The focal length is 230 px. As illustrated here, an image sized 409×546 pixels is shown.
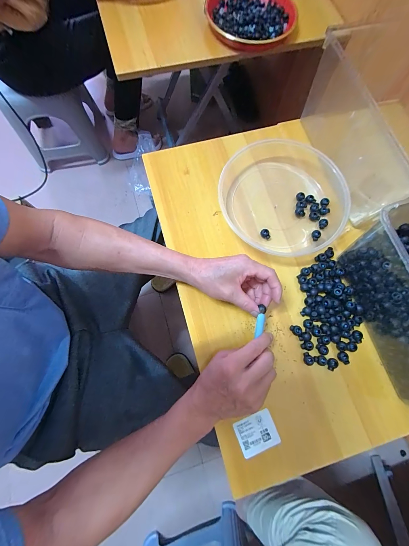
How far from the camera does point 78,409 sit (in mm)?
424

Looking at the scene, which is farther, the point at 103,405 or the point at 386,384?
the point at 103,405

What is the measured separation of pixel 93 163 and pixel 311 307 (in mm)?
1107

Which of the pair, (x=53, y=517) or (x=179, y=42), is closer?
(x=53, y=517)

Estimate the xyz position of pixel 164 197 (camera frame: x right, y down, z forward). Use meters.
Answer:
(-0.077, -0.145, 0.437)

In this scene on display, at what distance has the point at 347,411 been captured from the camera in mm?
352

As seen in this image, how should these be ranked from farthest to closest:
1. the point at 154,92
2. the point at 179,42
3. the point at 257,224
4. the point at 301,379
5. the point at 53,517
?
1. the point at 154,92
2. the point at 179,42
3. the point at 257,224
4. the point at 301,379
5. the point at 53,517

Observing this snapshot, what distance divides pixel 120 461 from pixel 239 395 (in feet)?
0.59

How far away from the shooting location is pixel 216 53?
541mm

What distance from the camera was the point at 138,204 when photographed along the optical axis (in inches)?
38.86

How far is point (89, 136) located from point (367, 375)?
122.8cm

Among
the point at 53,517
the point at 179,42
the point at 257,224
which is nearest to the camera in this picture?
the point at 53,517

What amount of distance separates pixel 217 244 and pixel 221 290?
0.12 meters

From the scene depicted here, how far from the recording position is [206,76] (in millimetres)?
791

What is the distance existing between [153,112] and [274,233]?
1087 millimetres

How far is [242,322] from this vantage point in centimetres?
37.8

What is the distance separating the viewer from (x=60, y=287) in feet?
1.50

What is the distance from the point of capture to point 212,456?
29.32 inches

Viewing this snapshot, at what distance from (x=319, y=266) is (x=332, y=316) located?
3.46 inches

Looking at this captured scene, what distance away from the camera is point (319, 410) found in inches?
13.71

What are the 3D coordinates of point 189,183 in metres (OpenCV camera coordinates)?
(-0.030, -0.179, 0.450)

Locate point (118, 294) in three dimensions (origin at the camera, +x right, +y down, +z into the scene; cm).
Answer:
(-19.9, 5.0, 52.4)

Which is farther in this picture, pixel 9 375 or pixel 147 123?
pixel 147 123
